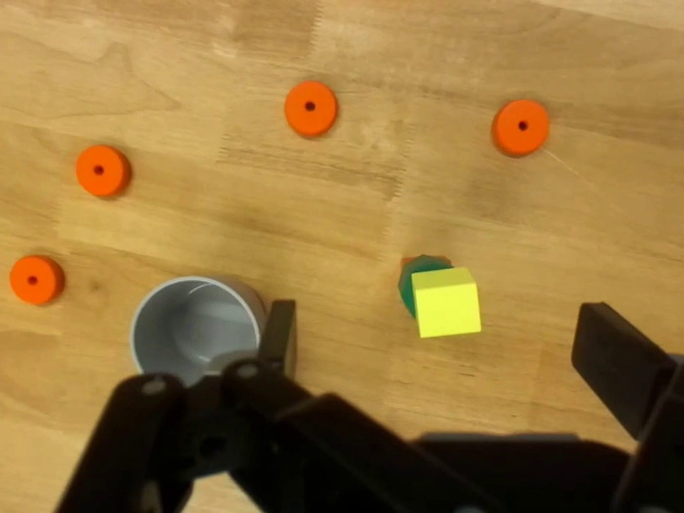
(1) From where this photo was taken, how far away is pixel (341, 63) in inches? A rough figure will do. Tell me briefly.
Solution: Approximately 15in.
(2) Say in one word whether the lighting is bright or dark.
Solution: Bright
(3) Camera-to-pixel (486, 303) range in inches? A rough figure will do. Tell me briefly.
Solution: Close to 15in.
(4) Could you estimate how far the yellow block near (446, 307) is from the camera in inches? A rough figure will do. Tell me briefly.
Solution: The camera is 11in from the yellow block near (446, 307).
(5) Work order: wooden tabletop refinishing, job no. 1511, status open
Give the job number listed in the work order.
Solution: Job no. 1511
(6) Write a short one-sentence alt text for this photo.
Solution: Overhead view of a black gripper above a wooden surface with orange discs, a grey cup and a yellow block.
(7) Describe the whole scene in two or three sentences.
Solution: A light wooden surface is seen from above, with four separate orange discs, each with a small central hole, spread over its upper and left parts. A grey cup stands at the lower left, and a yellow block sits right of centre, partly covering a green piece with a bit of orange showing behind it. Black gripper parts reach in from the bottom and right edges.
(8) What's the depth of pixel (495, 418) in this frame in inches? A rough figure will do. Tell me briefly.
Solution: About 16in from the camera.
